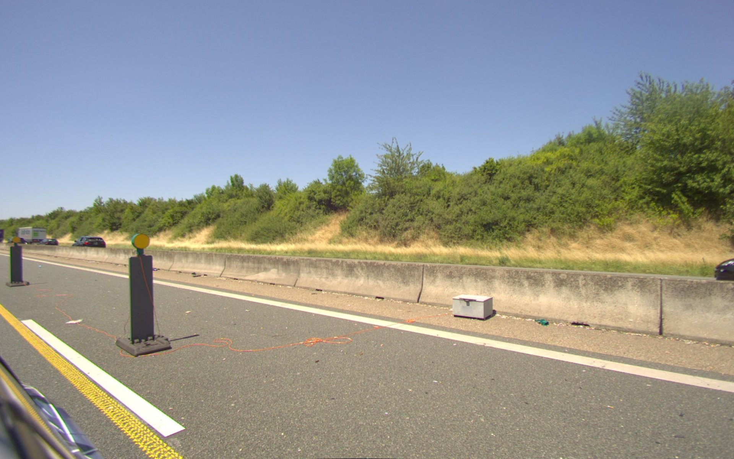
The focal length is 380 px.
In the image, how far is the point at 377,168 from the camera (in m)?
39.4

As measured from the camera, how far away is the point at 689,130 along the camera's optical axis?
23.2 meters

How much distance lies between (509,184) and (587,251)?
8402 millimetres

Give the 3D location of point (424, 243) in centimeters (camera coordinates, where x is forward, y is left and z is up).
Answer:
(3202, -528, -126)

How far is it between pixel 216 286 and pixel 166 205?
252ft

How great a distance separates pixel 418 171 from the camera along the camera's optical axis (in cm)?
3997

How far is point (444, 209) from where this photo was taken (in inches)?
1343

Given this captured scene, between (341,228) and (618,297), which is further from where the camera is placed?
(341,228)

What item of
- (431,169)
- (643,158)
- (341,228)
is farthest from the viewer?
(431,169)

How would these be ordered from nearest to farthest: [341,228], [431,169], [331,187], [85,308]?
[85,308] → [341,228] → [431,169] → [331,187]

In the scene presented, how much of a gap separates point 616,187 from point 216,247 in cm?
4165

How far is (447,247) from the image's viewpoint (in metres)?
30.6

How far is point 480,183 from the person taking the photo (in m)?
31.9

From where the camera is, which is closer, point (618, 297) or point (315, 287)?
point (618, 297)

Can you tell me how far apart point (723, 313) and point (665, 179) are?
76.4ft

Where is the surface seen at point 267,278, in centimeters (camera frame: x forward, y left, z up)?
(1142, 280, -147)

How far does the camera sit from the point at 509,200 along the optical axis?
101 ft

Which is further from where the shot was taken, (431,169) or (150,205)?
(150,205)

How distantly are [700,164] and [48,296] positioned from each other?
1332 inches

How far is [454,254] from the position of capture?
86.2 feet

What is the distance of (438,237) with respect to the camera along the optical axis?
105 ft

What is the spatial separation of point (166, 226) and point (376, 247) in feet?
170

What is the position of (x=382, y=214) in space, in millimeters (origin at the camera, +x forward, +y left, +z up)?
(39425, -2224, 1346)
